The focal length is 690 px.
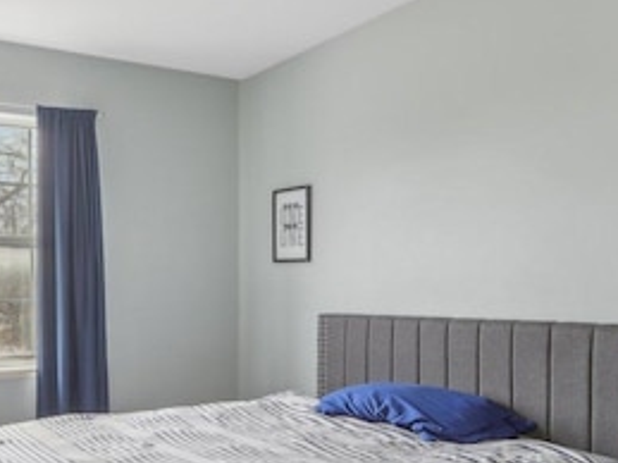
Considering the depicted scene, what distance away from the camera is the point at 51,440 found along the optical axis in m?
2.46

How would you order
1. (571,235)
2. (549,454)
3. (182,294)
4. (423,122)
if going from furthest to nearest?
(182,294) > (423,122) > (571,235) > (549,454)

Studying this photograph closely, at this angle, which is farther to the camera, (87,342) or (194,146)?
(194,146)

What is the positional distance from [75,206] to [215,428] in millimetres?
1630

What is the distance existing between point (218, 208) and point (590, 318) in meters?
2.35

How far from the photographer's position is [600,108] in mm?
2948

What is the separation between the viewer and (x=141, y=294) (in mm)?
4093

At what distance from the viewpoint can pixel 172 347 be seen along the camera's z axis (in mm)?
4217

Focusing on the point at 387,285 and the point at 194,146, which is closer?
the point at 387,285

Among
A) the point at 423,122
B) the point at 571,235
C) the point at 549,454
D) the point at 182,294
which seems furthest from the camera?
the point at 182,294

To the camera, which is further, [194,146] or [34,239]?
[194,146]

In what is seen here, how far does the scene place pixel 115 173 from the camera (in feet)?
13.2

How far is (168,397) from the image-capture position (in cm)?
417

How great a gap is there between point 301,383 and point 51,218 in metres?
1.74

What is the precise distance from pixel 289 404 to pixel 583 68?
6.10ft

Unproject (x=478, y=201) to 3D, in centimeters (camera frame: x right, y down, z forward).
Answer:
(70, -12, 330)

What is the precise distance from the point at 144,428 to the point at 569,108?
2112mm

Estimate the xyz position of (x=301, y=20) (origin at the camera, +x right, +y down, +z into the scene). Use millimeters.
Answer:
(-76, -1078, 3751)

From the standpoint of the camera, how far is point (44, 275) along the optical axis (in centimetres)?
363

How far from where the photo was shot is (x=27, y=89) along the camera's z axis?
12.2 ft

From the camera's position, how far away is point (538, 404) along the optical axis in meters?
2.89

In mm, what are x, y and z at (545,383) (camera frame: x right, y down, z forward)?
(872, 598, 2889)

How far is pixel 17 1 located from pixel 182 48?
1.06 m
